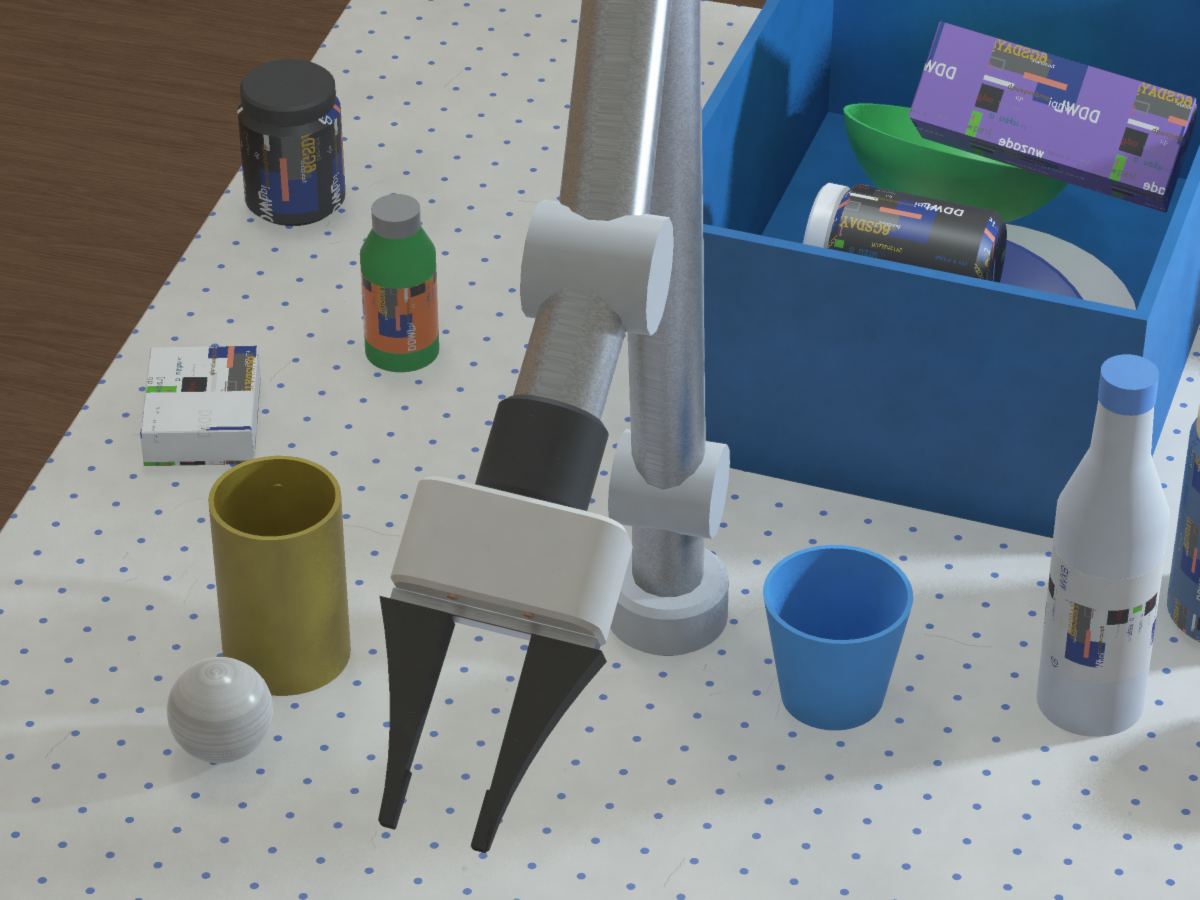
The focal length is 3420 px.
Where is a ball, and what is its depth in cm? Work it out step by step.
Position in the image: (219, 710)
Edges: (167, 710), (272, 710)
Size in the image = 272 - 167 = 105 px
Physical size: about 5.6 cm
Depth = focal length * physical size / size in the image = 3420 * 5.6 / 105 = 182.4 cm
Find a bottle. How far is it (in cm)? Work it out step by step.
Position in the image: (1106, 564)
Edges: (1053, 538), (1164, 552)
Size in the image = sqrt((1164 - 1053)^2 + (552 - 538)^2) = 112 px
Physical size: about 5.9 cm
Depth = focal length * physical size / size in the image = 3420 * 5.9 / 112 = 180.2 cm
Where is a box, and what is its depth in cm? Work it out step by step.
Position in the image: (200, 406)
Edges: (143, 406), (258, 406)
Size in the image = 258 - 143 = 115 px
Physical size: about 7.0 cm
Depth = focal length * physical size / size in the image = 3420 * 7.0 / 115 = 208.2 cm
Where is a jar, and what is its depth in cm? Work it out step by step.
Position in the image: (291, 142)
Edges: (286, 59), (295, 225)
Size in the image = sqrt((295 - 286)^2 + (225 - 59)^2) = 166 px
Physical size: about 11.0 cm
Depth = focal length * physical size / size in the image = 3420 * 11.0 / 166 = 226.6 cm
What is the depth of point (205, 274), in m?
2.230
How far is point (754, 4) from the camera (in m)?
3.778
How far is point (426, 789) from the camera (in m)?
1.858
